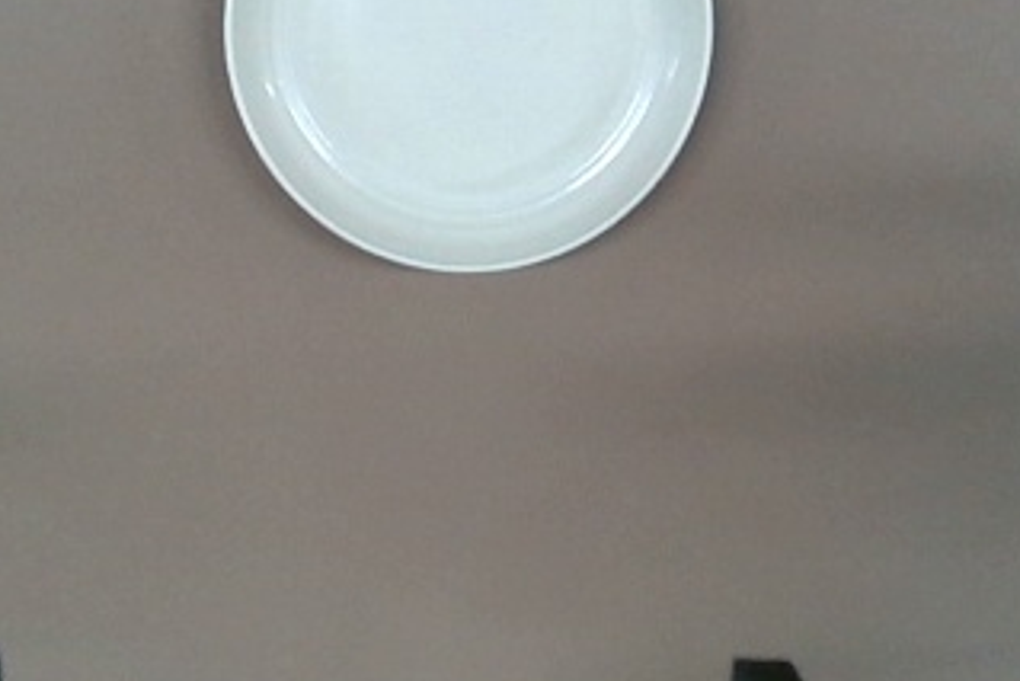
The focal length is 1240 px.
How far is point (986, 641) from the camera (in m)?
0.60
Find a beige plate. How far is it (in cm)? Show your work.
Position in the image: (471, 23)
Edges: (222, 27), (714, 27)
Size in pixels = 714 − 222 = 492 px
True size ≈ 20.1 cm
Distance = focal length × true size / size in pixels = 1240 × 20.1 / 492 = 50.7 cm
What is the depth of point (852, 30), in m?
0.53
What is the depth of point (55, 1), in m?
0.53
